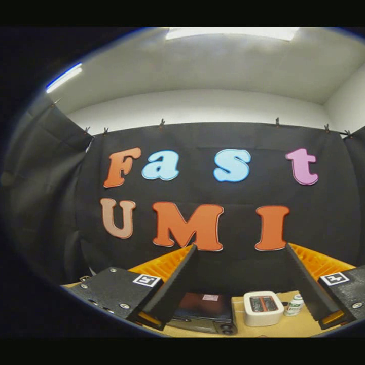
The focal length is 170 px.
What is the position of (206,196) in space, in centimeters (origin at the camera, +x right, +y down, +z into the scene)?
(12.2, 8.2, 84.4)

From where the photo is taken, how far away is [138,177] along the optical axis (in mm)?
992

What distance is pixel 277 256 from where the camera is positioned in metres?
0.639

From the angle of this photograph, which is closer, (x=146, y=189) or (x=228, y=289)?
(x=228, y=289)

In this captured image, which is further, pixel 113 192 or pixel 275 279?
pixel 113 192

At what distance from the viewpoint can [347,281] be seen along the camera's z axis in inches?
1.47

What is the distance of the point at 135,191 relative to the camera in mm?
962

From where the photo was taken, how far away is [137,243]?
85.7cm

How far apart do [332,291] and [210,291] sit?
2.754ft

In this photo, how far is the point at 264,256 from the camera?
657 mm

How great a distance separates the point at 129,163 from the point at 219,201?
63.7cm

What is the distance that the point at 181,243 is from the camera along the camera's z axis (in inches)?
30.86

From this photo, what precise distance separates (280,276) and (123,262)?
86.9 cm

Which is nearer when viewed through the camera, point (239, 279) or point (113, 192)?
point (239, 279)

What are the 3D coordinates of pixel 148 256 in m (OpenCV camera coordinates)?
(-0.220, 0.444, 0.823)

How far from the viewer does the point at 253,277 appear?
631 mm

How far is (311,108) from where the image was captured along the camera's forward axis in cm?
161.7

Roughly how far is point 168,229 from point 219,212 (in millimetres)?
280

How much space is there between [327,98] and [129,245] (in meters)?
3.010

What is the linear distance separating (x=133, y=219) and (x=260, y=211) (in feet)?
2.250

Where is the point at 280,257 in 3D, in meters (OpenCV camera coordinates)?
(0.450, 0.436, 0.633)
